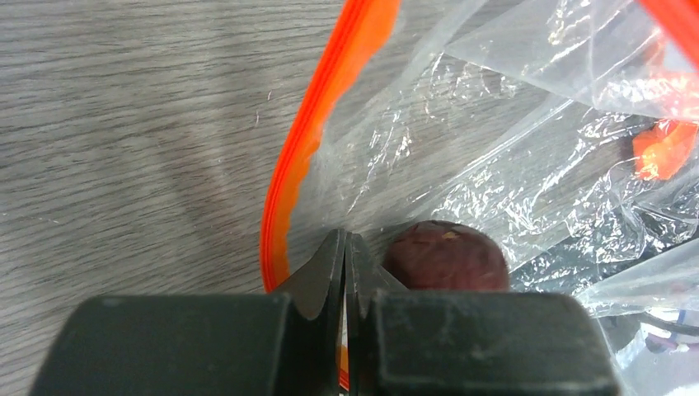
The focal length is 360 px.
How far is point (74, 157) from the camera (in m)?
0.106
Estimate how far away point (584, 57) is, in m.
0.219
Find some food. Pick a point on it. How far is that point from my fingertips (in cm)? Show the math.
Where the fingertips would meet: at (341, 242), depth ≈ 14.9 cm
Food: at (443, 256), depth ≈ 14.8 cm
Ahead = object depth - fingertip depth = 14.8 - 14.9 = -0.1 cm
Right of the fingertips ≈ 4.2 cm
Down from the fingertips ≈ 0.6 cm
Total distance = √(ahead² + right² + down²) = √((-0.1)² + 4.2² + 0.6²) = 4.2 cm
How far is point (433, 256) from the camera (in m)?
0.148
